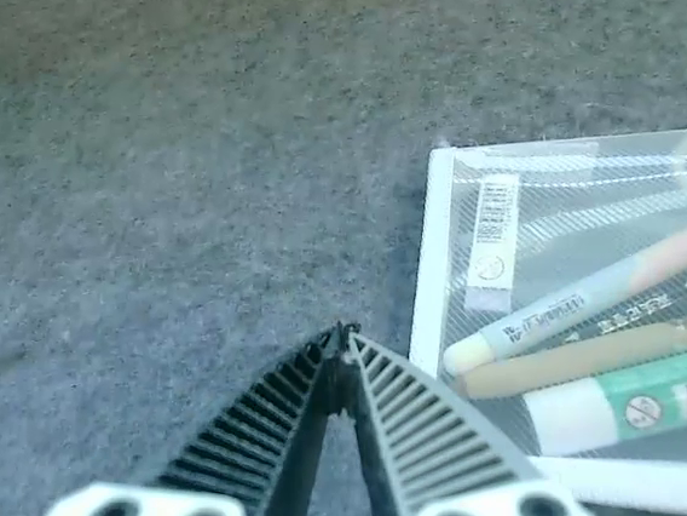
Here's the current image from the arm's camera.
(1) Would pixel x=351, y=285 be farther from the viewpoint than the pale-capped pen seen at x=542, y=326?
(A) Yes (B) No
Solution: (A) Yes
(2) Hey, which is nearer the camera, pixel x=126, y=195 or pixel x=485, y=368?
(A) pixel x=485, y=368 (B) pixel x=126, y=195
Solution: (A) pixel x=485, y=368
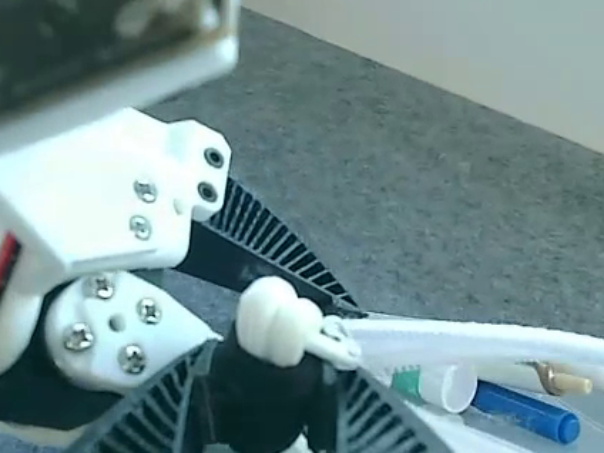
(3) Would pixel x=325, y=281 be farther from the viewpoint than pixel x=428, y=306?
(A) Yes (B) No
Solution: (B) No
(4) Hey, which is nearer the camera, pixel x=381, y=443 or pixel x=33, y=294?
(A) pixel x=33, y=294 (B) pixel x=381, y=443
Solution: (B) pixel x=381, y=443
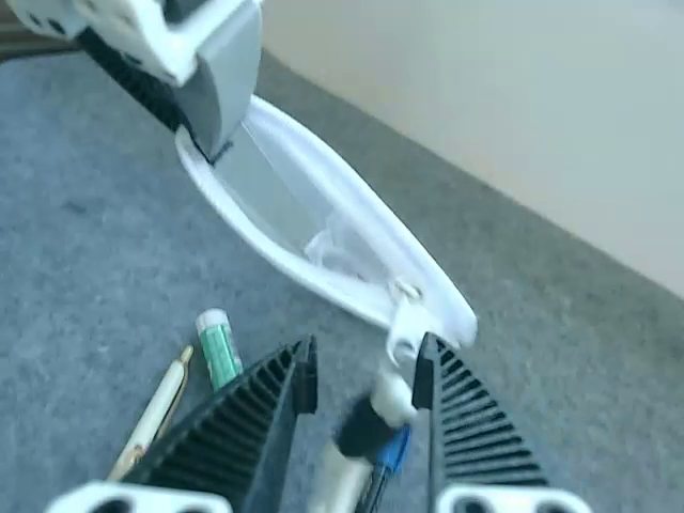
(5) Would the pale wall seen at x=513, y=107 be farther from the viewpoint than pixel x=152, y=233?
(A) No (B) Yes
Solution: (B) Yes
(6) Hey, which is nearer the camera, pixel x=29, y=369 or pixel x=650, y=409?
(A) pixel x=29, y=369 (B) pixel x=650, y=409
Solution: (A) pixel x=29, y=369
